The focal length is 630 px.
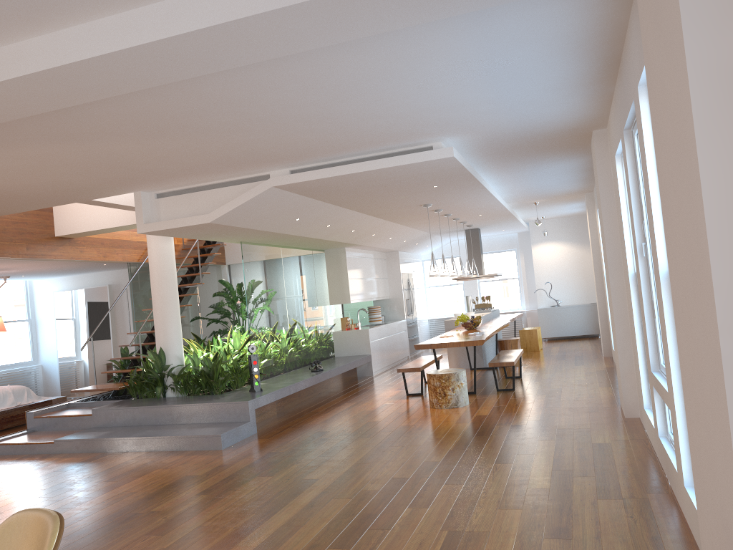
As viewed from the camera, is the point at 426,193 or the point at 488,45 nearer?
the point at 488,45

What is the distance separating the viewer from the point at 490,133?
5.70 metres

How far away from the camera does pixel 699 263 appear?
62.4 inches

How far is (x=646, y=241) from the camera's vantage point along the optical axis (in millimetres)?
4316

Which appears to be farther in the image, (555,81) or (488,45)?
(555,81)

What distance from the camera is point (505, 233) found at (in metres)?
14.8

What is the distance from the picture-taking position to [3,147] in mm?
4621

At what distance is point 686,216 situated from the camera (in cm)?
169

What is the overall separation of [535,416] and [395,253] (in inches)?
291

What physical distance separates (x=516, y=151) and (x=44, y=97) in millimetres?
4561

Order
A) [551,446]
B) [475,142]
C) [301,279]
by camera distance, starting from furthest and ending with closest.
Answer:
[301,279] > [475,142] > [551,446]

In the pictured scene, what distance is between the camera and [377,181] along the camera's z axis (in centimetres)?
651

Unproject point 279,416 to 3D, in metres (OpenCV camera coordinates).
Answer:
(-1.08, 1.75, 7.85)

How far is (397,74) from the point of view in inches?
154

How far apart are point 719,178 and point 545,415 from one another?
5287 millimetres

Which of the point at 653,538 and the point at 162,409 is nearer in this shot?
the point at 653,538

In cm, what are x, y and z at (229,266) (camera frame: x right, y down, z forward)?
(-272, -16, 1258)

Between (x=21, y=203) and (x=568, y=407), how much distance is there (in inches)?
241

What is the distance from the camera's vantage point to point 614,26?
138 inches

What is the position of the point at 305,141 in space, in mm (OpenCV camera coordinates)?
(-513, -1119, 5320)

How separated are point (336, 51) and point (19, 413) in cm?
814

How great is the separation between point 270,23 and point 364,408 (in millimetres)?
5681

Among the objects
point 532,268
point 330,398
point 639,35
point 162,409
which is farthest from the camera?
point 532,268
